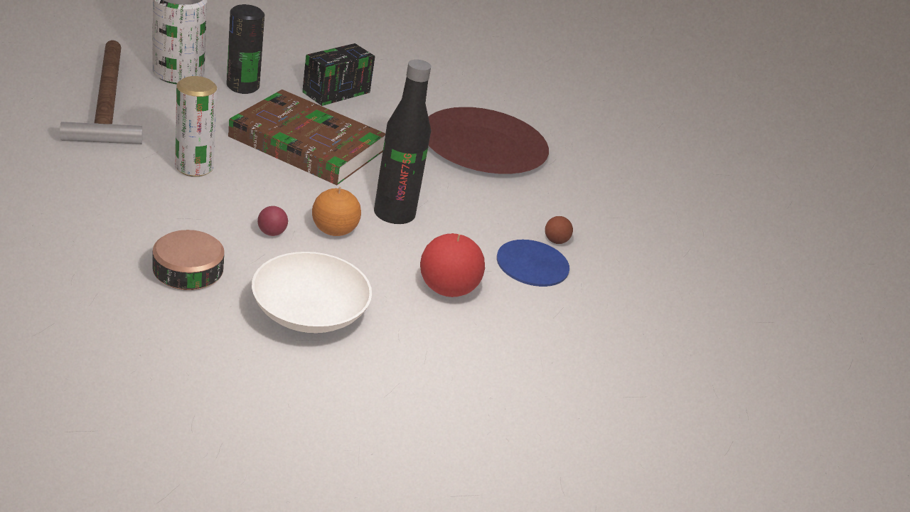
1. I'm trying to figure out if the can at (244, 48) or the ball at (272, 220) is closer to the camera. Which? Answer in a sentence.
Comparing the can at (244, 48) and the ball at (272, 220), the smaller distance from the camera belongs to the ball.
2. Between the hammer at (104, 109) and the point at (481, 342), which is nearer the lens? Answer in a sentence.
Depth-wise, of the point at (481, 342) and the hammer at (104, 109), the nearer is the point at (481, 342).
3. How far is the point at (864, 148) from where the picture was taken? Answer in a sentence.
Along the camera's viewing axis, the point at (864, 148) is 6.2 ft out.
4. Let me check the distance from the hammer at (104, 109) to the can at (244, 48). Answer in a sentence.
Measured point to point, the hammer at (104, 109) and the can at (244, 48) are 0.8 ft apart.
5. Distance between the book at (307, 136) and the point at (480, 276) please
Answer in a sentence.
Measured in 3D, the distance from the book at (307, 136) to the point at (480, 276) is 1.3 ft.
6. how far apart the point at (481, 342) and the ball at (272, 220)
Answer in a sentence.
The actual distance between the point at (481, 342) and the ball at (272, 220) is close to 1.0 ft.
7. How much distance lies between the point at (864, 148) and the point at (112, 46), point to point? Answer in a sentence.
A string stretched from the point at (864, 148) to the point at (112, 46) would measure 4.4 ft.
